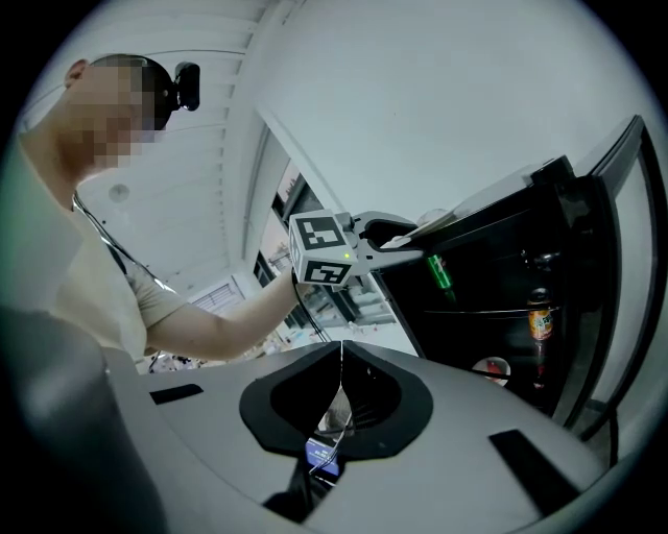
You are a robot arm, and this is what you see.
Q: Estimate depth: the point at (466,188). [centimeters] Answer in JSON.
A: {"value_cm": 39.7}
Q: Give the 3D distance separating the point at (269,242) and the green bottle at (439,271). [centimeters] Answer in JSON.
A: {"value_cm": 219.5}
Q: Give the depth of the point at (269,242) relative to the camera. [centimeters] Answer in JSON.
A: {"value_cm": 212.3}
